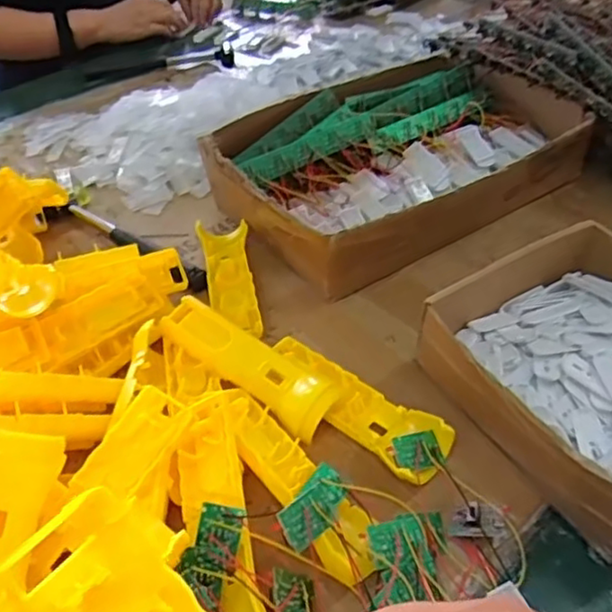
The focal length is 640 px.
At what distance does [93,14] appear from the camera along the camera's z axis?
1054 mm

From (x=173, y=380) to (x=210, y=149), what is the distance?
0.808ft

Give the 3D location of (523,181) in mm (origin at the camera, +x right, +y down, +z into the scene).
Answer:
(216, -124, 633)

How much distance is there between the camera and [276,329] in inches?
22.83

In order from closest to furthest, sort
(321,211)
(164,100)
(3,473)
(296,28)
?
(3,473) < (321,211) < (164,100) < (296,28)

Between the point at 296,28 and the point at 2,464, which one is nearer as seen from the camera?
the point at 2,464

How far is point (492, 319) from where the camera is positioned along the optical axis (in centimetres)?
53.1

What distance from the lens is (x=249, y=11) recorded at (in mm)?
1180

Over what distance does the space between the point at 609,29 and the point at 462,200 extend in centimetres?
34.0

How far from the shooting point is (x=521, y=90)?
0.725m

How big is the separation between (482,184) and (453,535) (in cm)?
32.6

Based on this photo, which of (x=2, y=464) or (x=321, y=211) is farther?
(x=321, y=211)

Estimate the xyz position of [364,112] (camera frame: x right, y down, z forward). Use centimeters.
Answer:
(6.6, -21.9, 72.1)

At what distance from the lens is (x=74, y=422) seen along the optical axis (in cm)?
44.2

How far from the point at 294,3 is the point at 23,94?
507 mm

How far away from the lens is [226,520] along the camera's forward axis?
1.224 feet

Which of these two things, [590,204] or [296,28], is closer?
[590,204]

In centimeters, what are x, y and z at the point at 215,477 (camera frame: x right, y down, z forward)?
(-5.9, 11.2, 41.5)

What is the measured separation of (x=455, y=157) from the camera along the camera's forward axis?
0.665 metres

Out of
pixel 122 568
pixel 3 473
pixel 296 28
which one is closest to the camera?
pixel 122 568

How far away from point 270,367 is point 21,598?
0.324m

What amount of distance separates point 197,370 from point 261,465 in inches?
4.91

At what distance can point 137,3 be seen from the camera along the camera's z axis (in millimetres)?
1054
